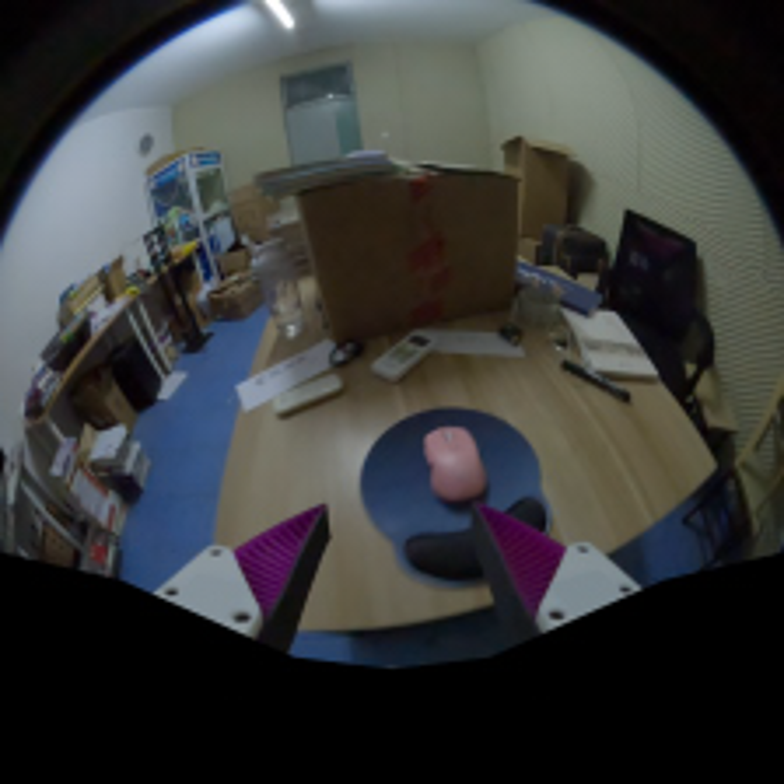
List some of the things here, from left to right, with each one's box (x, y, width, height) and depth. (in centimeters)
cardboard box: [210, 273, 52, 45]; 237.2 cm
cardboard box: [217, 248, 35, 28]; 267.5 cm
cardboard box: [228, 186, 52, 59]; 258.5 cm
white paper sheet: [238, 340, 94, 73]; 54.8 cm
glass cup: [266, 276, 38, 64]; 61.2 cm
white remote control: [273, 374, 70, 42]; 49.9 cm
cardboard box: [298, 172, 220, 171]; 50.4 cm
dark blue mouse pad: [360, 410, 190, 178]; 35.6 cm
white remote control: [371, 332, 63, 50]; 54.7 cm
white paper sheet: [416, 329, 109, 28]; 58.4 cm
pink computer mouse: [424, 427, 62, 73]; 34.1 cm
cardboard box: [500, 136, 70, 102]; 150.1 cm
cardboard box: [518, 238, 24, 28]; 182.8 cm
open notebook: [560, 308, 98, 70]; 51.3 cm

